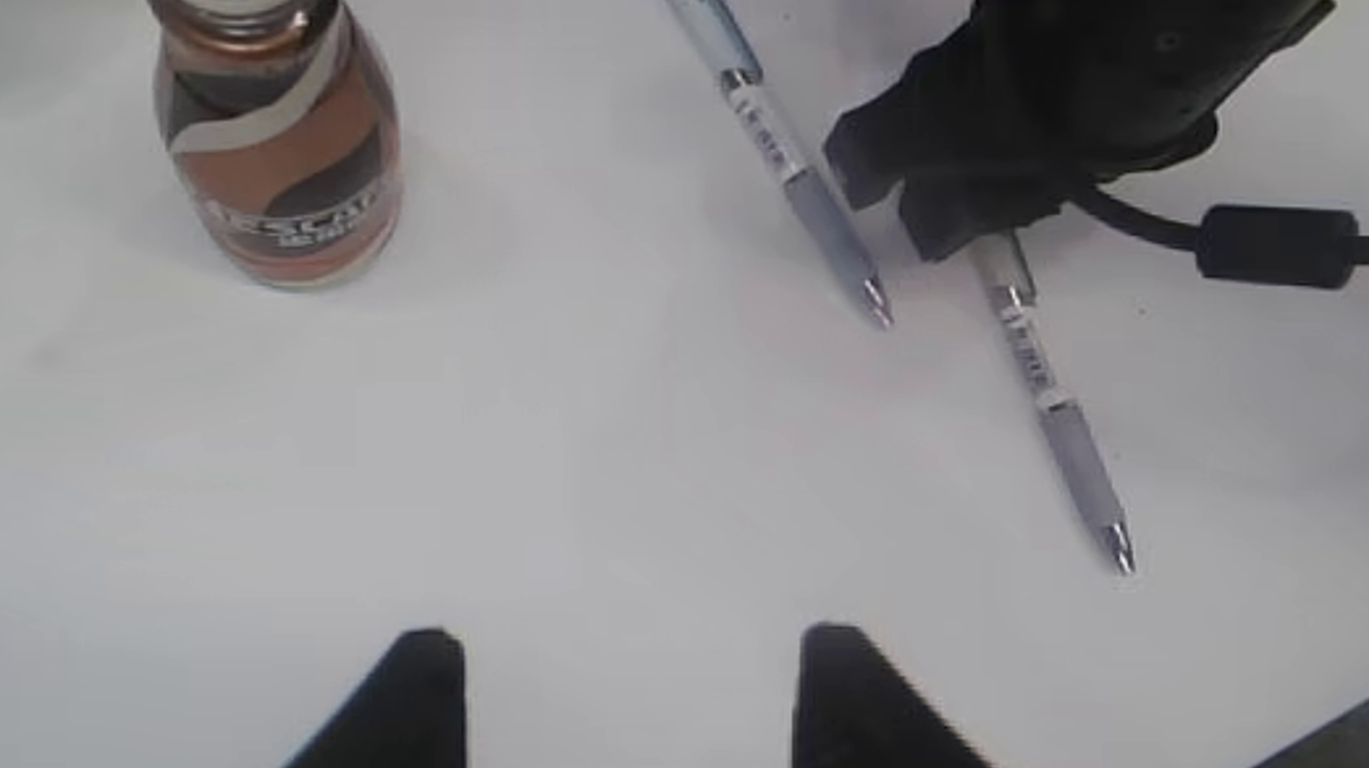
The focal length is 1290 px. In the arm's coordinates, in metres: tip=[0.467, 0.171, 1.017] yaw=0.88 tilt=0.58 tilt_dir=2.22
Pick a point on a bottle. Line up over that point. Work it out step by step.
Bottle: at (274, 95)
Going straight down, the gripper lands at: (486, 666)
Error right in the image: about -0.055 m
Error up in the image: about 0.121 m
Image right, in the arm's axes = (cos(yaw), sin(yaw)) = (cos(0.88), sin(0.88)) = (0.637, 0.771)
Image up, in the arm's axes = (-sin(yaw), cos(yaw)) = (-0.771, 0.637)
Move = error right * image right + error up * image up = -0.055 * (0.637, 0.771) + 0.121 * (-0.771, 0.637) = (-0.128, 0.035) m
Target = tip + move = (0.467, 0.171) + (-0.128, 0.035) = (0.339, 0.206) m
Distance to move = sqrt((-0.128)^2 + 0.035^2) = 0.133 m
Lined up already (within 0.02 m)? 0.133 >= 0.02, so no
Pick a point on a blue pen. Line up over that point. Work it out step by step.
Blue pen: at (704, 17)
Going straight down, the gripper lands at: (486, 666)
Error right in the image: about 0.063 m
Error up in the image: about 0.204 m
Image right, in the arm's axes = (cos(yaw), sin(yaw)) = (cos(0.88), sin(0.88)) = (0.637, 0.771)
Image up, in the arm's axes = (-sin(yaw), cos(yaw)) = (-0.771, 0.637)
Move = error right * image right + error up * image up = 0.063 * (0.637, 0.771) + 0.204 * (-0.771, 0.637) = (-0.117, 0.179) m
Target = tip + move = (0.467, 0.171) + (-0.117, 0.179) = (0.350, 0.350) m
Distance to move = sqrt((-0.117)^2 + 0.179^2) = 0.214 m
Lined up already (within 0.02 m)? 0.214 >= 0.02, so no
